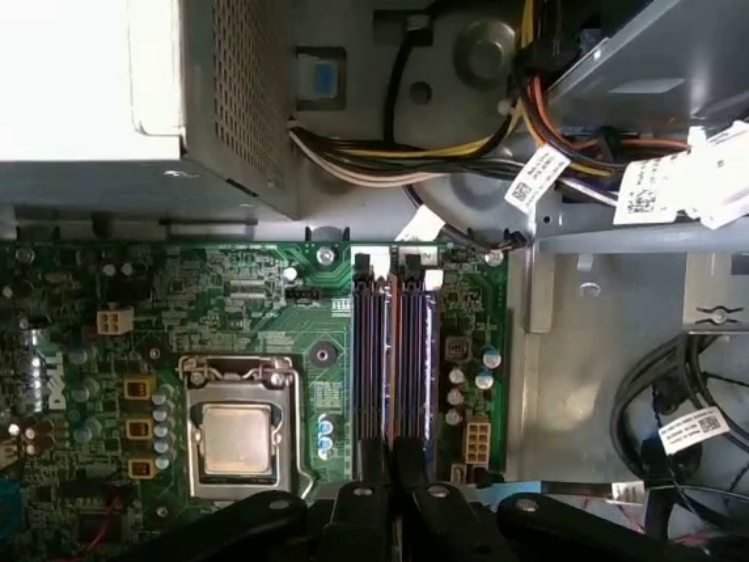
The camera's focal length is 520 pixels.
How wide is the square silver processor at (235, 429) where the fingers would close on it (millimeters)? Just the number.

30

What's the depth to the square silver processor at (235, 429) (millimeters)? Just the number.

229

